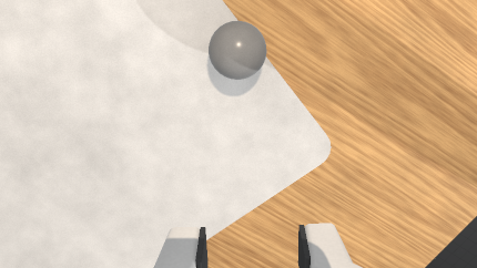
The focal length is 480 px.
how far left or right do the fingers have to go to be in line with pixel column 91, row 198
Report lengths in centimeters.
12.9cm left or so.
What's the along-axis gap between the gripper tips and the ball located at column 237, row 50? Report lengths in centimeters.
Estimated 18.8cm.
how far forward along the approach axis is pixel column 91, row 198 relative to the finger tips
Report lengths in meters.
It's 0.227m.
